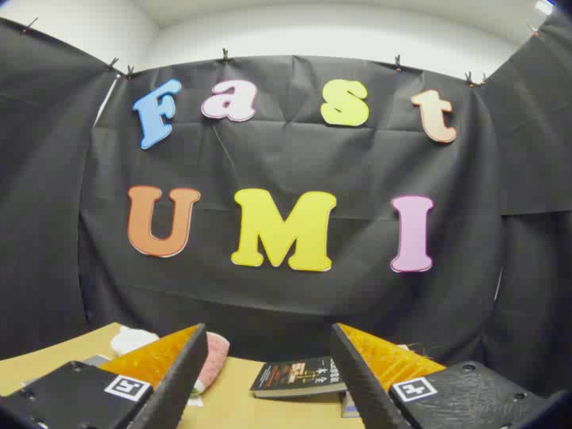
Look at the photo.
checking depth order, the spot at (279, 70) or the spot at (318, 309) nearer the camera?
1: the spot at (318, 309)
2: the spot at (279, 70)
1
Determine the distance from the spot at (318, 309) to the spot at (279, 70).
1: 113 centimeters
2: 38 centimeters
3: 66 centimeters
1
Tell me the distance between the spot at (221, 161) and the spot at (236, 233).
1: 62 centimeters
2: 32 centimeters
2
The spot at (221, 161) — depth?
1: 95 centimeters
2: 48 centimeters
1
